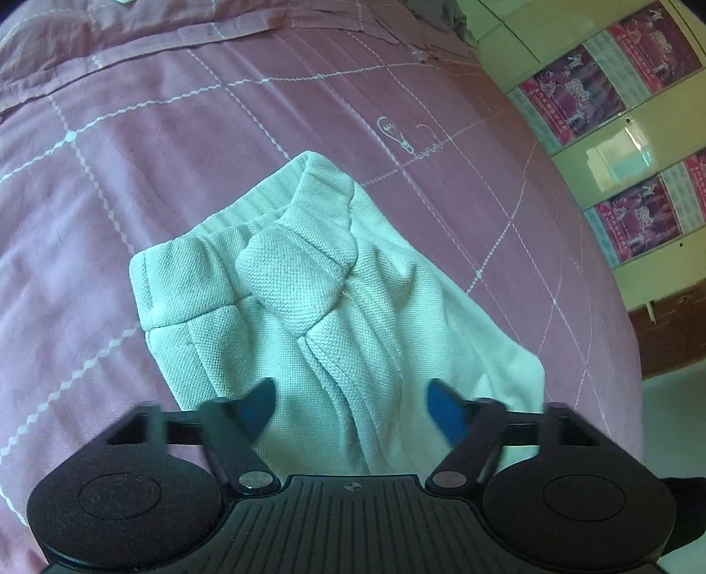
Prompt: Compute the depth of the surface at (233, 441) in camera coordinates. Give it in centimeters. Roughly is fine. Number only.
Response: 8

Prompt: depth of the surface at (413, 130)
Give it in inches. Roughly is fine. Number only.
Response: 15

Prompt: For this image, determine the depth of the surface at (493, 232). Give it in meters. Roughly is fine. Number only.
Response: 0.41

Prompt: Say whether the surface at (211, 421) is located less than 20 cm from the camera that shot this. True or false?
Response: true

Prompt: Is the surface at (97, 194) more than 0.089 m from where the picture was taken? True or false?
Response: true

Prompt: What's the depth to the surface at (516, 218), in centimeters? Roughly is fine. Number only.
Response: 46

